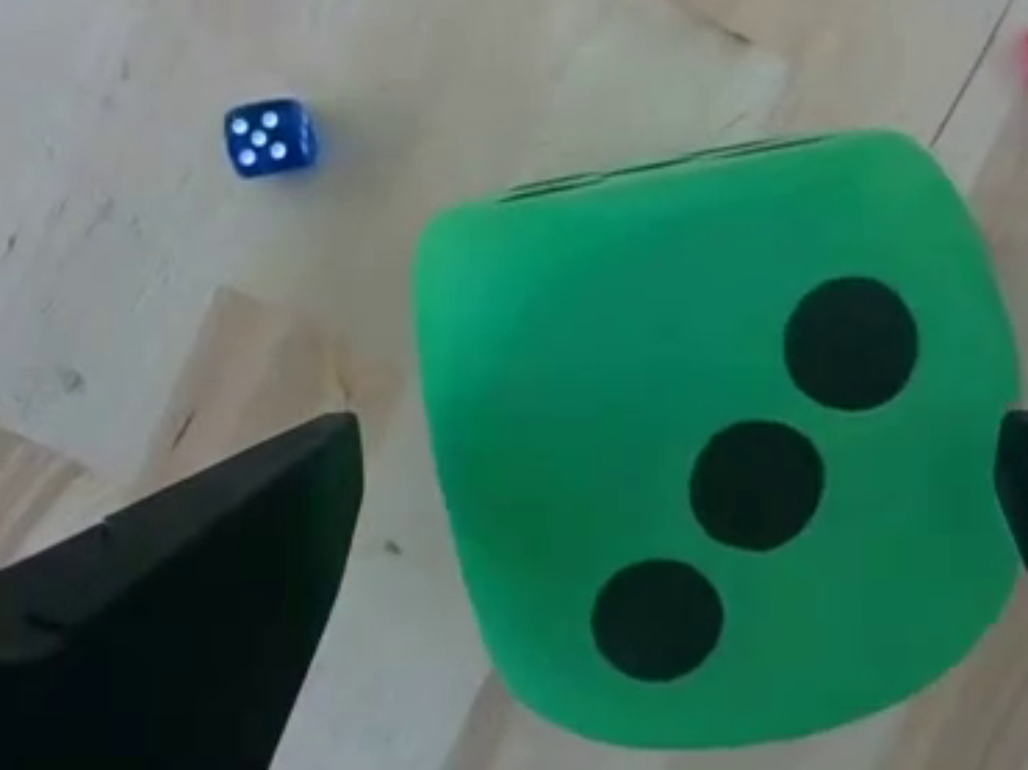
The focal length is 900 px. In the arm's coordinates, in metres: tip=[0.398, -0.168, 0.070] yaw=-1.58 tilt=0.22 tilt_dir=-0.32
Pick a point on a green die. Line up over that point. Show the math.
Green die: pixel (716, 344)
Where the gripper would land: (683, 439)
Error right in the picture: about 0.004 m
Error up in the picture: about 0.012 m
Picture right, in the arm's axes = (cos(yaw), sin(yaw)) = (cos(-1.58), sin(-1.58)) = (-0.009, -1.000)
Picture up, in the arm's axes = (-sin(yaw), cos(yaw)) = (1.000, -0.009)
Move = error right * picture right + error up * picture up = 0.004 * (-0.009, -1.000) + 0.012 * (1.000, -0.009) = (0.012, -0.004) m
New position = tip + move = (0.398, -0.168) + (0.012, -0.004) = (0.410, -0.172) m
Length of the move = sqrt(0.012^2 + (-0.004)^2) = 0.013 m
Lined up before the move (within 0.02 m)? 0.013 < 0.02, so yes
